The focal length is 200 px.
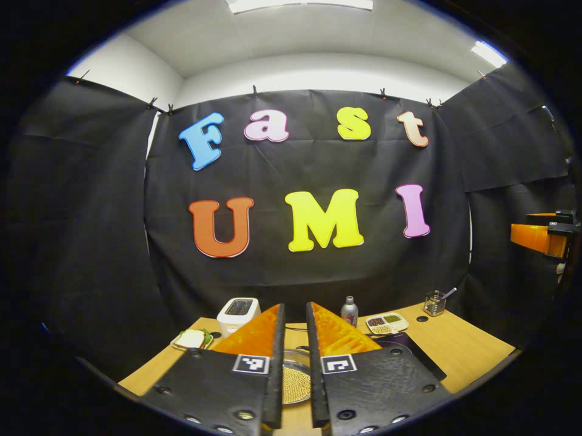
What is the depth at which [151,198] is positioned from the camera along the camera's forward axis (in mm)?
805

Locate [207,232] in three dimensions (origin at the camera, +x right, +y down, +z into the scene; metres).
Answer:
(-0.373, 0.070, 0.802)

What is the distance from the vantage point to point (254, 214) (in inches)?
32.62

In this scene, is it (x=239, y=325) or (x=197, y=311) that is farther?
(x=197, y=311)

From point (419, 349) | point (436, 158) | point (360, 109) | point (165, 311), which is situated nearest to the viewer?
point (419, 349)

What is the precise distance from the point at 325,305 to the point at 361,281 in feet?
0.658

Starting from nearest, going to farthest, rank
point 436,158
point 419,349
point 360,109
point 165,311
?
point 419,349
point 165,311
point 436,158
point 360,109

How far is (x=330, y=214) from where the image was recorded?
82.7 cm

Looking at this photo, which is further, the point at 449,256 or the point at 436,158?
the point at 436,158

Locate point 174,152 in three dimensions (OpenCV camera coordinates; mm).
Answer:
(-632, -402, 853)

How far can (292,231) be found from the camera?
2.681 feet

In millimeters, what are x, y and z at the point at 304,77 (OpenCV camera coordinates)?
(72, -1089, 984)

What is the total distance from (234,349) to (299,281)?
762mm

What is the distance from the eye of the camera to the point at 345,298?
775 mm

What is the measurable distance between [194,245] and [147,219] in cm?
32.2

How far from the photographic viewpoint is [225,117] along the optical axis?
891 millimetres

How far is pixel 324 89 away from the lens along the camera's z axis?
3.142ft

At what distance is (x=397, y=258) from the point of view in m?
0.783

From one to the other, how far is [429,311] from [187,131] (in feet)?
4.939

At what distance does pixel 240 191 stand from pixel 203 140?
0.409 metres

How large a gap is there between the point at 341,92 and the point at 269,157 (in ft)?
2.173

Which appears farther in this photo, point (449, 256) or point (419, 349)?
point (449, 256)

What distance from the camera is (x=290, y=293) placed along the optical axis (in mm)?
782
